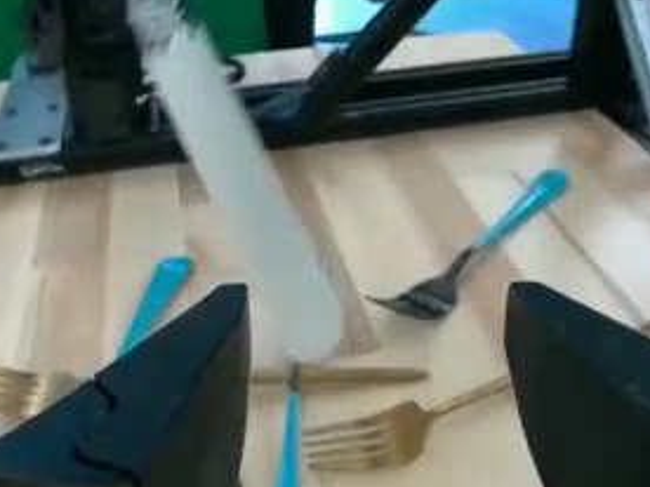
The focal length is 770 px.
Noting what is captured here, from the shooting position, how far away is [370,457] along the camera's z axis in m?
0.317

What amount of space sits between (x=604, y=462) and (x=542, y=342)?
0.017m

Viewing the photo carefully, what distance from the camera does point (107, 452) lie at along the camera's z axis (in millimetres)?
62

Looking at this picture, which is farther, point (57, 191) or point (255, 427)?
point (57, 191)

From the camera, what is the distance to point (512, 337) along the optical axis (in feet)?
0.344

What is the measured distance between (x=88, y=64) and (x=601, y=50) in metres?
0.362

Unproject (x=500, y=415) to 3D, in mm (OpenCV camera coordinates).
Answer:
(75, 73, 334)

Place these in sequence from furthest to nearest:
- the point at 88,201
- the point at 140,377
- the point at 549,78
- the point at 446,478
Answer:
the point at 549,78 → the point at 88,201 → the point at 446,478 → the point at 140,377

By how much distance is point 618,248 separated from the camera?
0.429m

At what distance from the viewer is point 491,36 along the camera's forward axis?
2.236ft

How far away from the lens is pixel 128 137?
0.514m

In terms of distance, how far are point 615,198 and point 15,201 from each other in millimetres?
378

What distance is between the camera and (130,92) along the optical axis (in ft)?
1.645

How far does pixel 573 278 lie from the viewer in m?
0.409

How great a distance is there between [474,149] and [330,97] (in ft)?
0.346

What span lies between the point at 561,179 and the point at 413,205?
99mm

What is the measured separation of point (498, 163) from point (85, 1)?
0.930 feet

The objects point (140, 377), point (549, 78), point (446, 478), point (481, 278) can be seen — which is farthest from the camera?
point (549, 78)

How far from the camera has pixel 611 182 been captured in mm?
486

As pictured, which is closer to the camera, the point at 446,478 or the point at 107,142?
the point at 446,478

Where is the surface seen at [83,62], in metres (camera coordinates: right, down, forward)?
(-0.157, -0.118, 0.484)

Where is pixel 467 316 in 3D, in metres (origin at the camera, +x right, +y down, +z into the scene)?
(0.071, 0.036, 0.386)

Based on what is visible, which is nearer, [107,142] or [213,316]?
[213,316]
